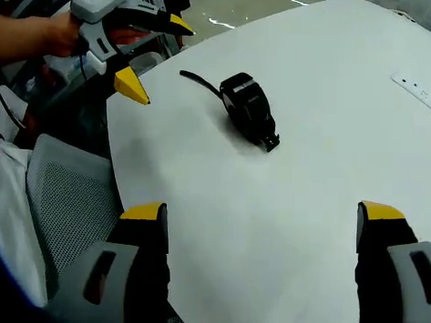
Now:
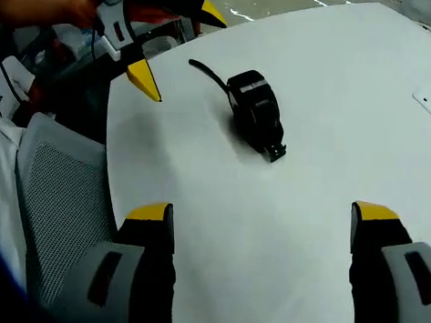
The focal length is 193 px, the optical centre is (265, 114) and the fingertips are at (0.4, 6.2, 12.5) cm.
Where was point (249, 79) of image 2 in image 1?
[239, 80]
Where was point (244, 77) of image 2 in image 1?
[235, 79]
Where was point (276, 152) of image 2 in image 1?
[271, 142]
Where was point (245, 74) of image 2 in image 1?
[235, 76]
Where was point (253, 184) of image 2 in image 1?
[252, 175]
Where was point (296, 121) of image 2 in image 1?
[288, 118]
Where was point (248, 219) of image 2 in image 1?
[248, 212]
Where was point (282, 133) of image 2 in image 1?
[274, 124]
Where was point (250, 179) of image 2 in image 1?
[249, 171]
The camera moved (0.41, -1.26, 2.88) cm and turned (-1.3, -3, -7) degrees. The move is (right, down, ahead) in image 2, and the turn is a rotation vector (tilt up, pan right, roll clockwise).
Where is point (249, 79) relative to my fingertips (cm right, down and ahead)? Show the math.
Match in image 1: (239, 80)
Lens distortion: small
Corrected for the turn = (239, 80) rotated by (1.3, 3, 7) degrees = (254, 73)
Shift in y = 73 - 79 = -6 px, too small to triangulate
Estimated depth ≈ 22.5 cm
Right of the camera = (x - centre x) × depth / focal length = (249 - 265) × 22.5 / 193 = -1.9 cm
Down from the camera = (y - centre y) × depth / focal length = (79 - 114) × 22.5 / 193 = -4.1 cm
From the fingertips = (right, down, depth) - fingertips = (-1.9, -4.1, 22.5) - (0.4, 6.2, 12.5) = (-2.3, -10.3, 10.0) cm
Between the fingers? no
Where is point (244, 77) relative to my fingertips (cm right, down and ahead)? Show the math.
Match in image 1: (235, 79)
Lens distortion: small
Corrected for the turn = (235, 79) rotated by (1.3, 3, 7) degrees = (250, 72)
Shift in x = 250 - 244 = 6 px, too small to triangulate
Estimated depth ≈ 22.8 cm
Right of the camera = (x - centre x) × depth / focal length = (244 - 265) × 22.8 / 193 = -2.5 cm
Down from the camera = (y - centre y) × depth / focal length = (77 - 114) × 22.8 / 193 = -4.4 cm
From the fingertips = (right, down, depth) - fingertips = (-2.5, -4.4, 22.8) - (0.4, 6.2, 12.5) = (-2.9, -10.6, 10.3) cm
Between the fingers? no
